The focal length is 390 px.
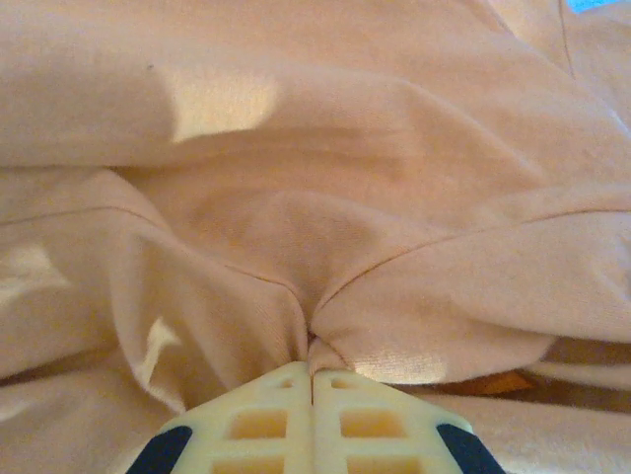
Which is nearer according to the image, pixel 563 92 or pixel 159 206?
pixel 159 206

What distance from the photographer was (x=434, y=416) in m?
0.066

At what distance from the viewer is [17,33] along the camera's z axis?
83 millimetres

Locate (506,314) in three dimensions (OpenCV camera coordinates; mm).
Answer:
(49, 19, 96)

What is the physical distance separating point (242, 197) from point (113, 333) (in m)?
0.048

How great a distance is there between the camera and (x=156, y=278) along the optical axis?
0.093 metres

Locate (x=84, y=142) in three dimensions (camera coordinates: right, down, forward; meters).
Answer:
(-0.052, -0.022, 0.089)

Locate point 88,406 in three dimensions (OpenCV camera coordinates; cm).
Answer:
(-5.4, 4.1, 9.3)

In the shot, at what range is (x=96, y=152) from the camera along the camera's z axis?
91 mm

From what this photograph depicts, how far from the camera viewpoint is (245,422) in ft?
0.227

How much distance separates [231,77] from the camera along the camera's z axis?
98 mm

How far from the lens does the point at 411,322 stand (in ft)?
0.306

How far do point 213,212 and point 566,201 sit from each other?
11.0 centimetres

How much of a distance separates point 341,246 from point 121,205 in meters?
0.055

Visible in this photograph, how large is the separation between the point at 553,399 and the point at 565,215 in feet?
0.180

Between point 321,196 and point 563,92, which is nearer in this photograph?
point 321,196

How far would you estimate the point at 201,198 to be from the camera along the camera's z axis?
0.343 feet

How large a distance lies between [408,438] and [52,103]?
97 millimetres

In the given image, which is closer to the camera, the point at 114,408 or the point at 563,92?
the point at 114,408

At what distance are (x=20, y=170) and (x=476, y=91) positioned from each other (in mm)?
146

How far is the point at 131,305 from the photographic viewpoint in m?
0.091
